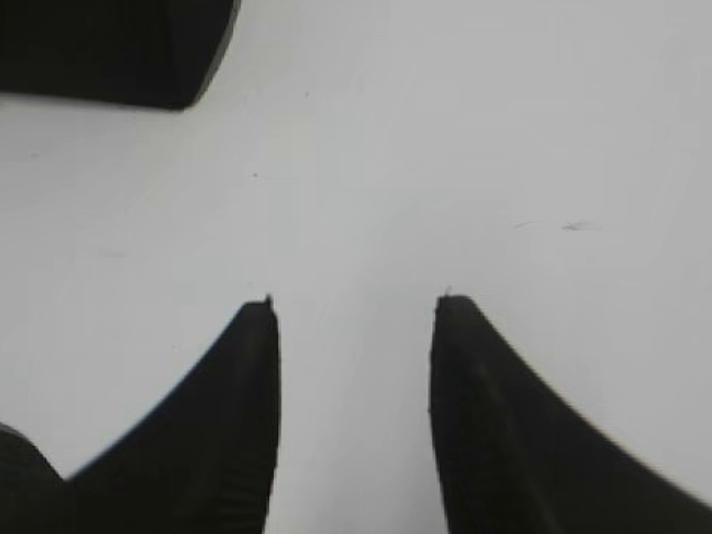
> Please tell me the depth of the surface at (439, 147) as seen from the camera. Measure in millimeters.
408 mm
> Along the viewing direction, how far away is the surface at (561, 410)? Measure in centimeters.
8.7 cm
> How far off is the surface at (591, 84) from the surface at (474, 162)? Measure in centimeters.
10.0 cm
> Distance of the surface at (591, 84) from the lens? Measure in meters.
0.439 m
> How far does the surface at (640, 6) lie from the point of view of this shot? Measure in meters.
0.476 m
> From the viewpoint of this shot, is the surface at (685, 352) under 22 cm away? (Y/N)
N
